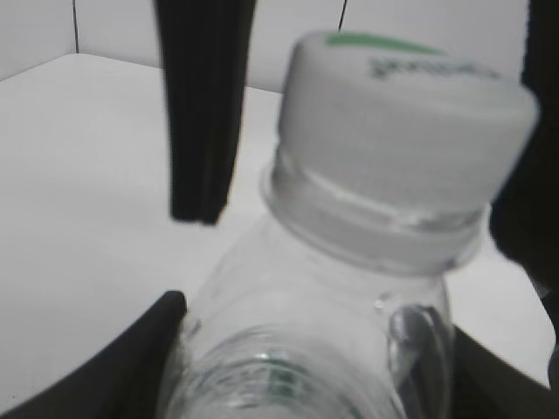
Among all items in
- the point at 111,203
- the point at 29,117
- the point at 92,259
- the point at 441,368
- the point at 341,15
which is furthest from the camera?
the point at 341,15

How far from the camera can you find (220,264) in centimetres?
32.5

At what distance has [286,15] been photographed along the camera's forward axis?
2.087 feet

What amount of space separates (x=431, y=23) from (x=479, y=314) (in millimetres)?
444

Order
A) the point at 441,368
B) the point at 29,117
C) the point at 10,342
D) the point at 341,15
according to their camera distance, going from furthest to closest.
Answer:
the point at 341,15 → the point at 29,117 → the point at 10,342 → the point at 441,368

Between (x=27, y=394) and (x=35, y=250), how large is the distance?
0.386ft

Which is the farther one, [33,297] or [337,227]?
[337,227]

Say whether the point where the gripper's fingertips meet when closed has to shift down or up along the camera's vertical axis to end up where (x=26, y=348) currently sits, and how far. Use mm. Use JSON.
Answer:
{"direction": "down", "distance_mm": 52}

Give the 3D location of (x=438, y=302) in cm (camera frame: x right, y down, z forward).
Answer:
(12.0, 8.1, 32.5)

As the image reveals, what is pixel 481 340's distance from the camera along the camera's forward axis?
0.30 metres

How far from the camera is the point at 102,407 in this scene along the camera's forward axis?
6.9cm

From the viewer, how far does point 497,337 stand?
1.014 ft

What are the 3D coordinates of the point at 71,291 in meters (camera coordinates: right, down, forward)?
(-0.137, 0.063, 0.286)

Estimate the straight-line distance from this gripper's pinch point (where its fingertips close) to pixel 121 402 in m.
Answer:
0.06

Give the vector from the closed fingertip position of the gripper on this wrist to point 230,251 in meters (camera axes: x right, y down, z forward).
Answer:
(-0.042, 0.009, 0.220)

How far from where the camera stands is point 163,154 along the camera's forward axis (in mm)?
461

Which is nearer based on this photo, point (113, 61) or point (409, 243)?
point (409, 243)

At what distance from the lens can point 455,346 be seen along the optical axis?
8.8 centimetres

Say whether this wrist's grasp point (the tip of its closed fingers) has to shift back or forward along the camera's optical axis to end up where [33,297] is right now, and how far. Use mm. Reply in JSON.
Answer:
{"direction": "forward", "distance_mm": 157}

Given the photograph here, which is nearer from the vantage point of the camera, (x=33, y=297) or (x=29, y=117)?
(x=33, y=297)

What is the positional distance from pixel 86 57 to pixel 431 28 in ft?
1.73

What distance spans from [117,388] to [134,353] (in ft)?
0.04

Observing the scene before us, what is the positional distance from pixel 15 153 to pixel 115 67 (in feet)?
0.97

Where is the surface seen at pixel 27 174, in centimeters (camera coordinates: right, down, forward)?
(-22.8, -1.9, 39.2)

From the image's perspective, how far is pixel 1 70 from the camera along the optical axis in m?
0.57

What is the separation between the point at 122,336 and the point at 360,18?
621mm

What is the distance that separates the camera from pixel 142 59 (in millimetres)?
703
